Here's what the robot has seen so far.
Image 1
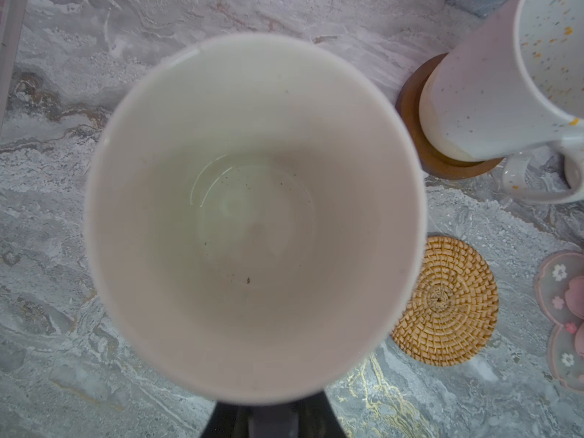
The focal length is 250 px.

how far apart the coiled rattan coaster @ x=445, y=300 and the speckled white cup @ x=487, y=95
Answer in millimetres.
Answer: I'd say 160 mm.
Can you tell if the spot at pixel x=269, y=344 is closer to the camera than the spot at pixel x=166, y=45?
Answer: yes
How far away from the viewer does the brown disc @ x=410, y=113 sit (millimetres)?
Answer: Approximately 230 mm.
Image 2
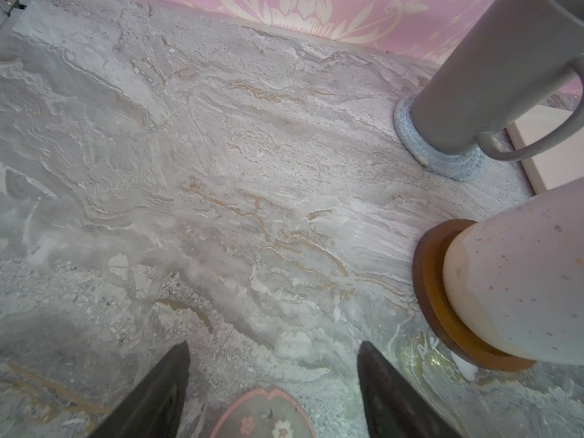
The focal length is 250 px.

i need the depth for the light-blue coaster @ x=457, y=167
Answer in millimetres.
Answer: 260 mm or so.
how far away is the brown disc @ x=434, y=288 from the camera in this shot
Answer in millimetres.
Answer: I'd say 194 mm.
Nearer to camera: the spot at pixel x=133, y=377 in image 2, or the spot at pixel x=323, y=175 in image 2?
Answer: The spot at pixel x=133, y=377 in image 2 is closer to the camera.
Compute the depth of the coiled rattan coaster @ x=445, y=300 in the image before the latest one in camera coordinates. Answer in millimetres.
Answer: Depth: 235 mm.
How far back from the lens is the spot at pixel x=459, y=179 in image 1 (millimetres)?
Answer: Its depth is about 238 mm.
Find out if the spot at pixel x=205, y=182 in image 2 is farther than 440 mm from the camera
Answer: no
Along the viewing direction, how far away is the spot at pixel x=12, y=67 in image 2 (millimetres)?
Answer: The depth is 181 mm.
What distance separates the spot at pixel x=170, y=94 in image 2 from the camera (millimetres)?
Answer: Roughly 211 mm from the viewpoint.
